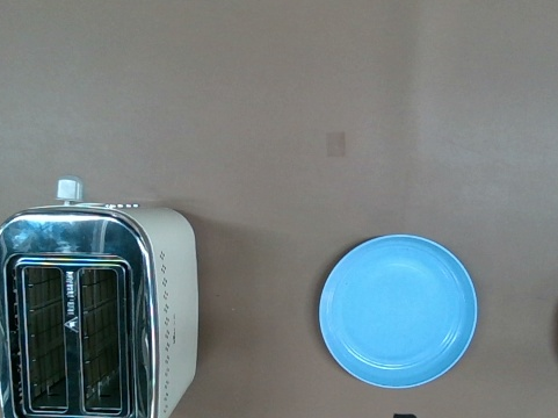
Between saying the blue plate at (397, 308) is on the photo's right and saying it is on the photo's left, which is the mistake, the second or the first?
the second
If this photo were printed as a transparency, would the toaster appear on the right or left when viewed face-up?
left
